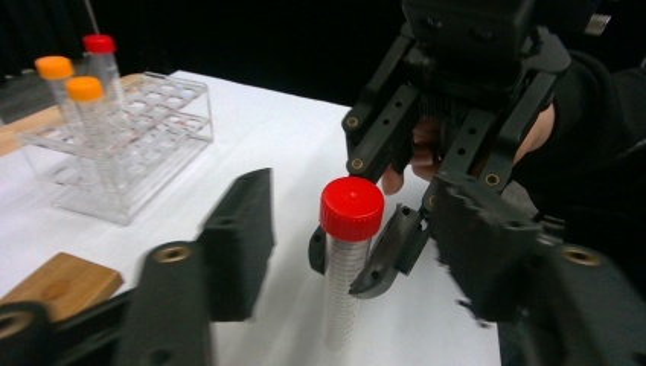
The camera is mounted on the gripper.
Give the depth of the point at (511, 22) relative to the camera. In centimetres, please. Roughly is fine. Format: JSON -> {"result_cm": 12}
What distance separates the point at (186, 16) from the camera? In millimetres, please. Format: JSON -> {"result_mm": 1066}
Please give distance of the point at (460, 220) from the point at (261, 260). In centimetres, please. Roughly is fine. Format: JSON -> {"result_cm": 5}
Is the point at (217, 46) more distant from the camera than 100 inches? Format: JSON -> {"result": false}
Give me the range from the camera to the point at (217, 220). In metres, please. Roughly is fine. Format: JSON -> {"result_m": 0.08}
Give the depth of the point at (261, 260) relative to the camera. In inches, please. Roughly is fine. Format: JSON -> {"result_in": 4}
